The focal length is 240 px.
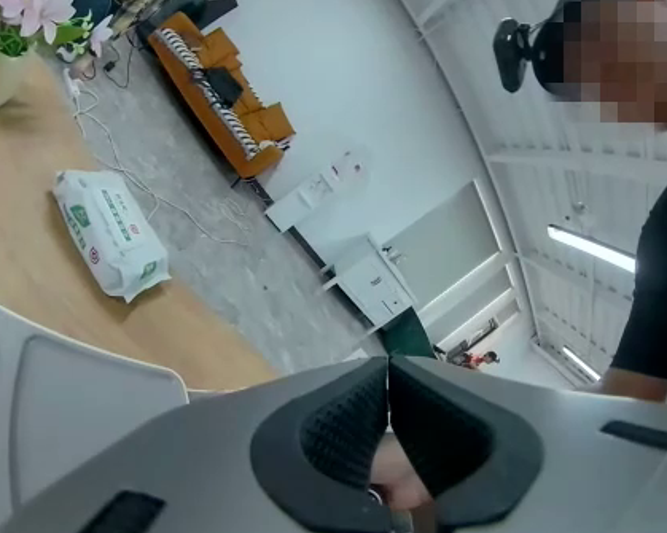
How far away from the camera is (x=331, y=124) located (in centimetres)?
258.5

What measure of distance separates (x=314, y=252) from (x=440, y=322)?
2.780 m

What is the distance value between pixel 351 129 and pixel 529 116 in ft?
6.839

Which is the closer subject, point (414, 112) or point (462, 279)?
point (414, 112)

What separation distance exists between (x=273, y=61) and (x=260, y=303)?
2.630 m

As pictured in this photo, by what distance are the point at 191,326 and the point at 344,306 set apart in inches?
109.85

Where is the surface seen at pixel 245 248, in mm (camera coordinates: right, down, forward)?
(-652, -123, 1798)

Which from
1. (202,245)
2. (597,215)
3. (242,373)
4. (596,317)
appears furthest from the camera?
(596,317)

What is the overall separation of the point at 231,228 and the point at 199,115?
115.5 centimetres

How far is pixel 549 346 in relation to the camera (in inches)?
165.48

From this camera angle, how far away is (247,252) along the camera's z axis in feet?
5.892

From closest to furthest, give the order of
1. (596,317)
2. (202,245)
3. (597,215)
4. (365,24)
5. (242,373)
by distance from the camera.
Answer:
(242,373), (202,245), (597,215), (365,24), (596,317)

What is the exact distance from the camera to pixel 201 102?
5.984ft

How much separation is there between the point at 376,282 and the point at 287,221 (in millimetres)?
1285

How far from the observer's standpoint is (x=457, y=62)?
2.124 meters

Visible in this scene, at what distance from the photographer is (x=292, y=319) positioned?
1.786 metres

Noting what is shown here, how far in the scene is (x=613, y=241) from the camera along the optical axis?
5.036 ft

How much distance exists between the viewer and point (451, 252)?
3.584 metres

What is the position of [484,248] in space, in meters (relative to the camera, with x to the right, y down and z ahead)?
(2.627, -0.278, 3.654)

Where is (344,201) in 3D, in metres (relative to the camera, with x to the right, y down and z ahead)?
(0.125, -0.824, 2.977)

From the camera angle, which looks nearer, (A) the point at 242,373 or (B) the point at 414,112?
(A) the point at 242,373

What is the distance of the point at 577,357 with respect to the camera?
3243 millimetres
